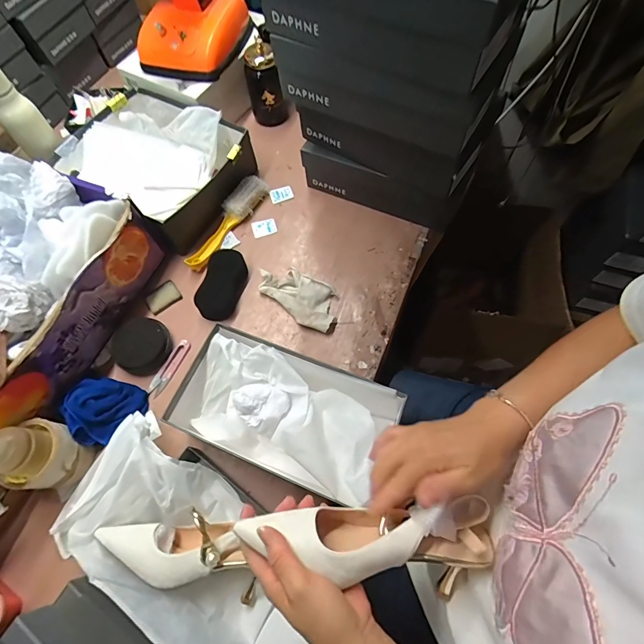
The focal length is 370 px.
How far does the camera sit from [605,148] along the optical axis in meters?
0.815

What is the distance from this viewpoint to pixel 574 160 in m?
0.869

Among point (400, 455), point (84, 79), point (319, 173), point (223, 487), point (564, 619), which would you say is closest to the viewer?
point (564, 619)

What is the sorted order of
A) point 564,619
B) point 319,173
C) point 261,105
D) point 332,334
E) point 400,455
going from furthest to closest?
1. point 261,105
2. point 319,173
3. point 332,334
4. point 400,455
5. point 564,619

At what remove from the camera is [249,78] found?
0.754 m

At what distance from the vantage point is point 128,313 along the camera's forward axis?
2.181 feet

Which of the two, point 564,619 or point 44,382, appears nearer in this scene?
point 564,619

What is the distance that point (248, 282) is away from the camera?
2.219 feet

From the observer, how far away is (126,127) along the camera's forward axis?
73.7 cm

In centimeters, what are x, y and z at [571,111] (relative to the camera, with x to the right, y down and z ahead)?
(53.9, -45.5, 80.1)

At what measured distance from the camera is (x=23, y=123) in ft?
2.174

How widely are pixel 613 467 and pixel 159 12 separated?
951 millimetres

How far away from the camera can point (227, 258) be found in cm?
66.1

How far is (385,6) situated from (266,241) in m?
0.404

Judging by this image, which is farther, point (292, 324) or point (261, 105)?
point (261, 105)

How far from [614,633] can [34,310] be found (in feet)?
2.236

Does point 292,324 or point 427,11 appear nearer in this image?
point 427,11

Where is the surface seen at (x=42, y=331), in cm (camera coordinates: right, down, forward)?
(-38.1, 1.3, 50.5)

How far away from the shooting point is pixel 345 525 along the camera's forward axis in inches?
15.41

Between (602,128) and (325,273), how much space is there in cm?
66.4

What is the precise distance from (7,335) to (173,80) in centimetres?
56.9

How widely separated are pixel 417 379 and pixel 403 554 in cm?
32.6

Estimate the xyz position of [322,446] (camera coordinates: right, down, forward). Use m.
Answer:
(0.001, 0.157, 0.467)
